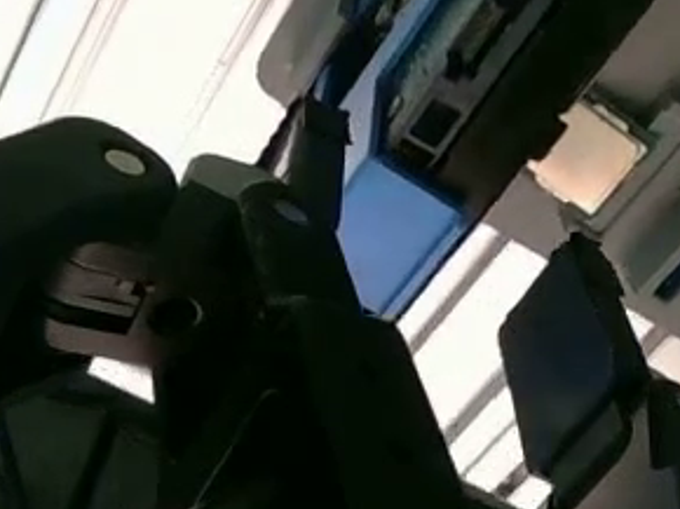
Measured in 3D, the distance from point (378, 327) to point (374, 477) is 0.02 m.
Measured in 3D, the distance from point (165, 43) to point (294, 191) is 0.21 m.
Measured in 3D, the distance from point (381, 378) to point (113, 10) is 0.25 m.
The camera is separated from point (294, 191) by 0.12 m.
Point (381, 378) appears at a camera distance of 0.09 m.
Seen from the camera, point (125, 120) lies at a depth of 0.33 m.
